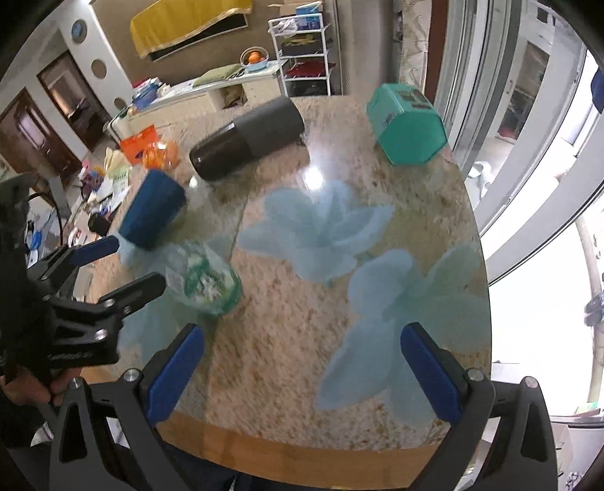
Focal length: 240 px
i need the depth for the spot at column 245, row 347 237 millimeters.
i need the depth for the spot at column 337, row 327 233 millimeters.
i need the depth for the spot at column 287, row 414 197 millimeters.
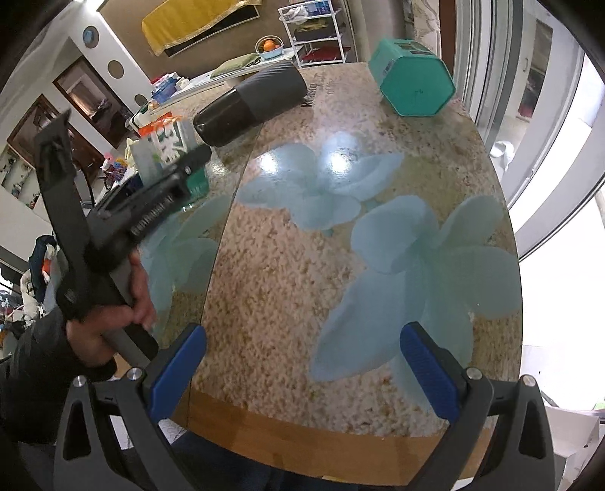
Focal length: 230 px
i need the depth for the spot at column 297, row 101 309 millimeters.
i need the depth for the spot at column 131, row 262 152 millimeters.
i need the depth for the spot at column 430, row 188 213 millimeters.
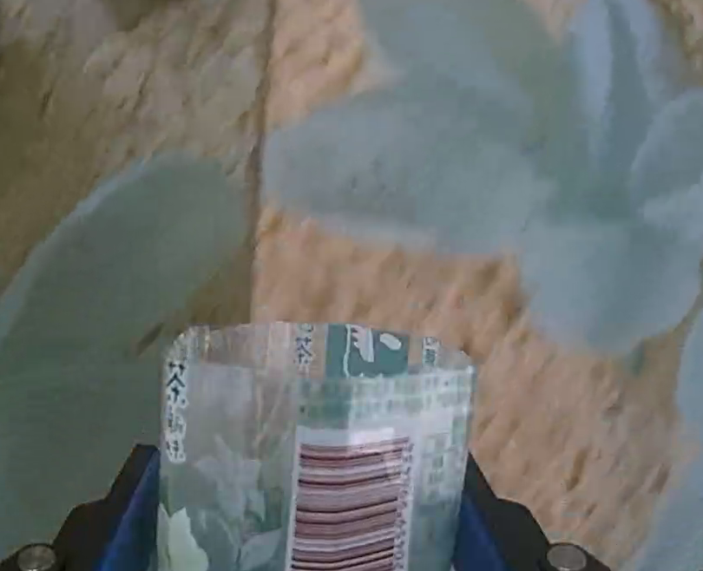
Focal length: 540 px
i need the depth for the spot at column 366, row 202 137 millimeters.
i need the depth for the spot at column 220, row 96 136 millimeters.
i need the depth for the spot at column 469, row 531 85 millimeters.
